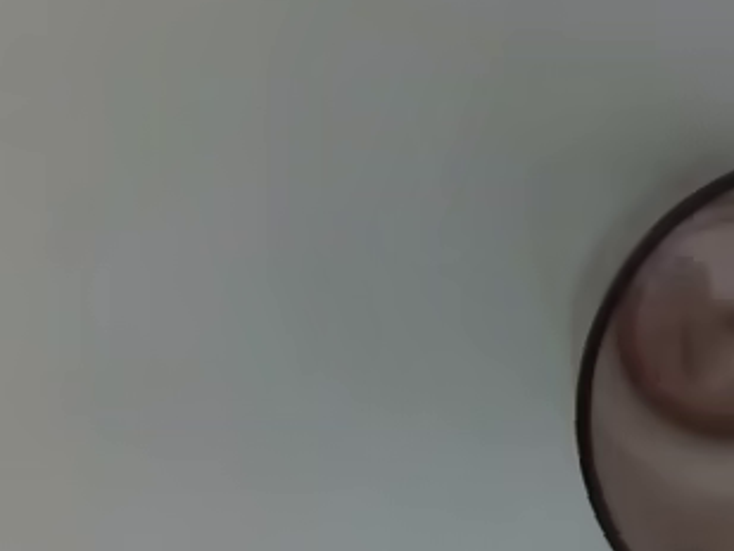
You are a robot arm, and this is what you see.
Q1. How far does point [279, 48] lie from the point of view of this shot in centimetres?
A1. 28.0

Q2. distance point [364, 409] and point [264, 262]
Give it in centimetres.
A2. 3.4

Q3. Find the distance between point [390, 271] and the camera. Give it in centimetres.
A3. 28.0

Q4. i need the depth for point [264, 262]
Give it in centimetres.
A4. 28.3

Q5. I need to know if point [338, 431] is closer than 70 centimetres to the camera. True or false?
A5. true

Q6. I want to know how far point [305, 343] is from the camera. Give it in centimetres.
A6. 28.3

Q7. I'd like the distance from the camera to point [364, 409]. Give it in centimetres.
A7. 28.3

